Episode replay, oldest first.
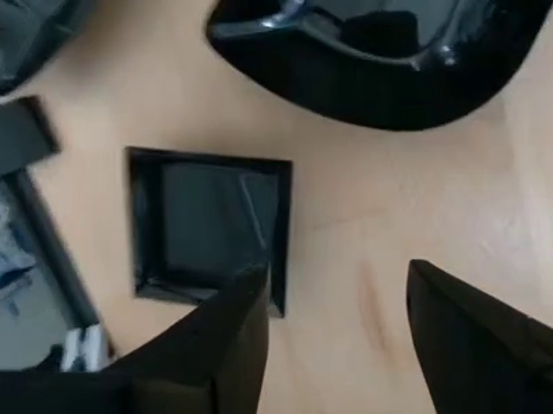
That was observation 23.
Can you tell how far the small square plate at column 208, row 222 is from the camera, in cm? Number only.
18.1

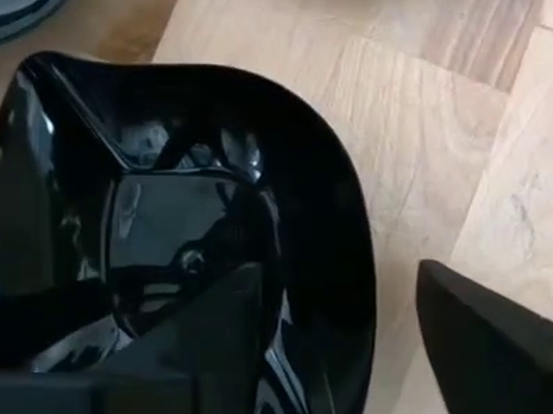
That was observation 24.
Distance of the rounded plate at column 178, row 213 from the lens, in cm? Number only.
11.2

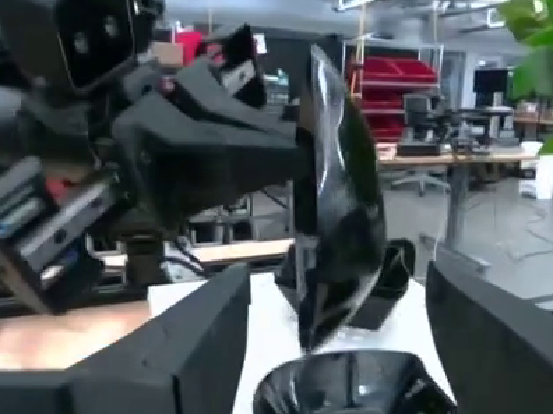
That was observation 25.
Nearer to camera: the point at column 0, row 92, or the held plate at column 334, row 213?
held plate at column 334, row 213

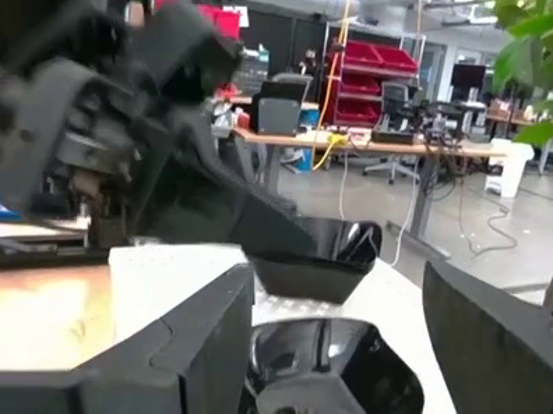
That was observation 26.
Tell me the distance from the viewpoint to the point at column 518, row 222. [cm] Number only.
371.8

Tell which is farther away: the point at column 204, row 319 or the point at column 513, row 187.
point at column 513, row 187

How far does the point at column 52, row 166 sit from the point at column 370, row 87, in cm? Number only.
481.3

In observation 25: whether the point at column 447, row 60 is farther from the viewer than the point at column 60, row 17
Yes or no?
Yes.

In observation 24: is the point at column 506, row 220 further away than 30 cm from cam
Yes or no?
No.

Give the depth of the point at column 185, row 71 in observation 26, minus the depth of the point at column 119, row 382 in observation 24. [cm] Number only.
19.1

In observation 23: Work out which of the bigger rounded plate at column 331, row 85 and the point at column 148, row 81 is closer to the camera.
bigger rounded plate at column 331, row 85

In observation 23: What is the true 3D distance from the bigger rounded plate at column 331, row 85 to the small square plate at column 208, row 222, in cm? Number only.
7.6

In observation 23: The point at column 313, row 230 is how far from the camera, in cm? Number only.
17.7

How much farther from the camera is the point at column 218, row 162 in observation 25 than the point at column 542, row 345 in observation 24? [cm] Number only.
12.0

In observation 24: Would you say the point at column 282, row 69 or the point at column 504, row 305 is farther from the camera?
point at column 282, row 69

